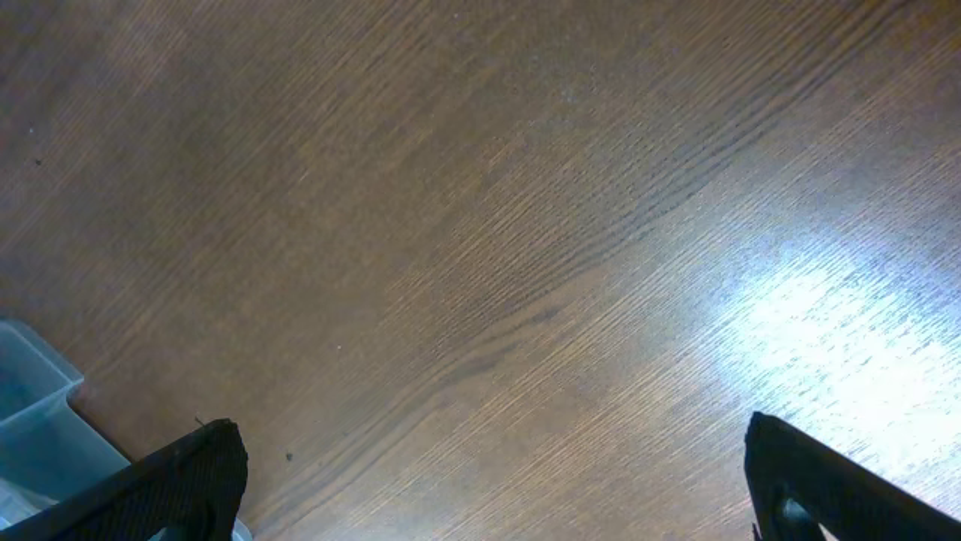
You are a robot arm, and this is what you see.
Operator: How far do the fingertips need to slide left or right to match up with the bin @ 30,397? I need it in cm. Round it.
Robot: 31 cm left.
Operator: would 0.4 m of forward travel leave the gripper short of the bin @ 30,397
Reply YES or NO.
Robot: NO.
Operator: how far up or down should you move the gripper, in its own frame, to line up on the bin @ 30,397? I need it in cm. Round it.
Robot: 15 cm down.
